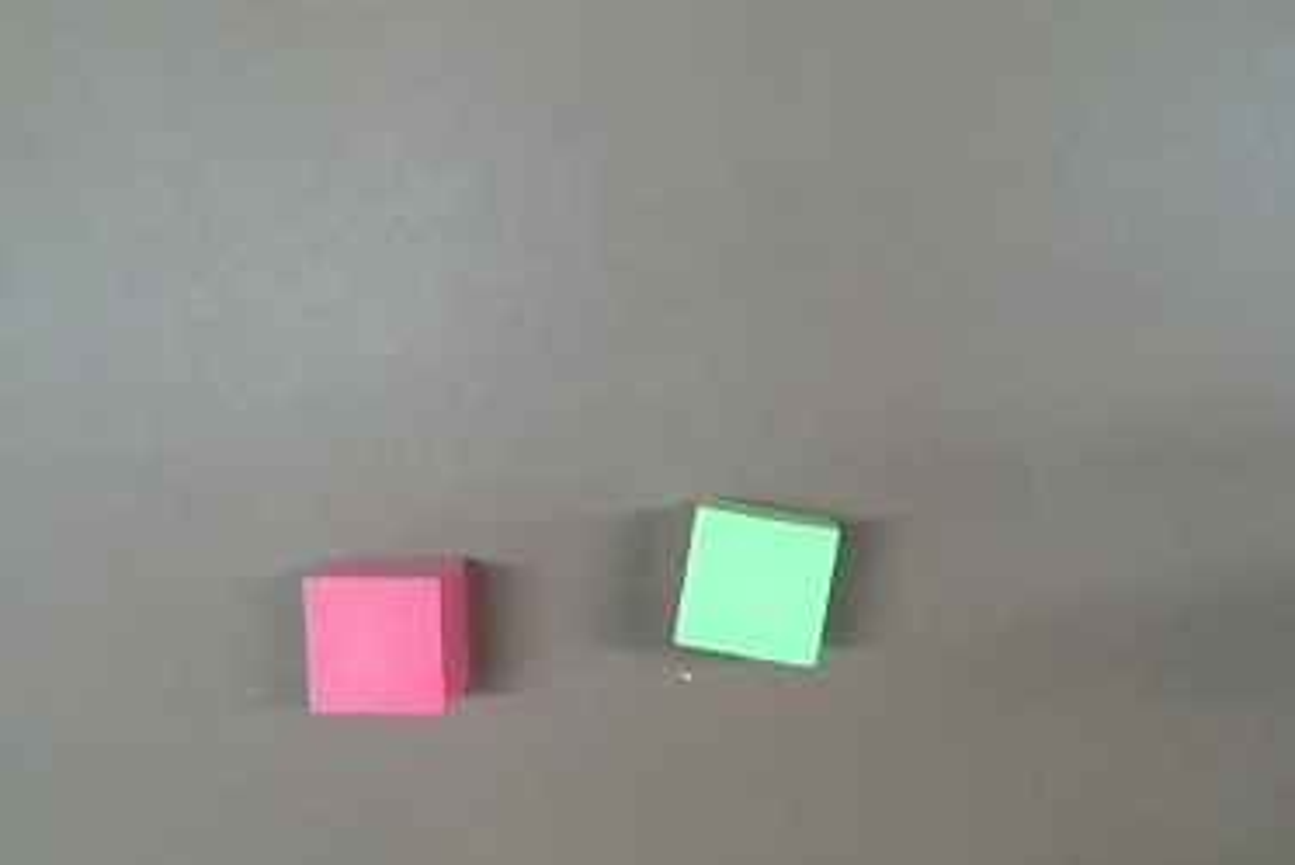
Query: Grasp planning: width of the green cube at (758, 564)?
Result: 2.3 inches wide.
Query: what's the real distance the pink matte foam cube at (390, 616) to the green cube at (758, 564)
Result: Straight line: 6.2 inches.
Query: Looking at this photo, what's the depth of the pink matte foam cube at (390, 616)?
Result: 22.5 inches.
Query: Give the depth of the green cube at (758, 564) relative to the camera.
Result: Depth: 22.1 inches.
